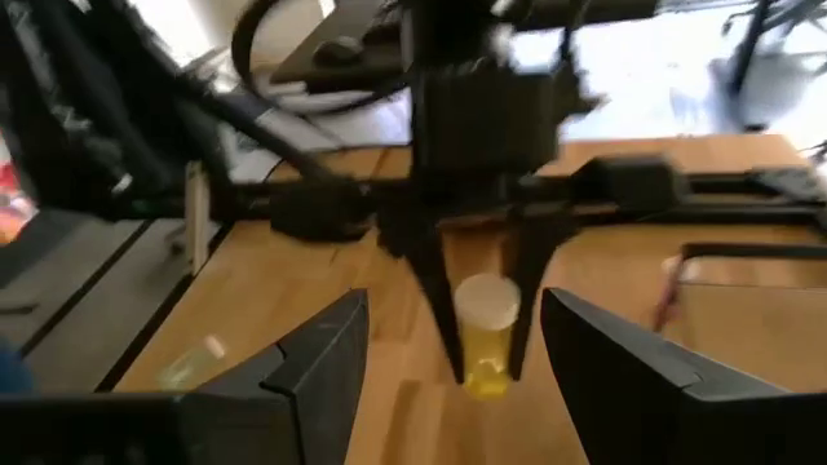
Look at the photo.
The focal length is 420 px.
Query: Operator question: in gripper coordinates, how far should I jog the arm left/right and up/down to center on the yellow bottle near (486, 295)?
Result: Right: 0.7in; down: 1.3in
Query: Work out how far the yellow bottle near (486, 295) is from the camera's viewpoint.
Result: 7.2in
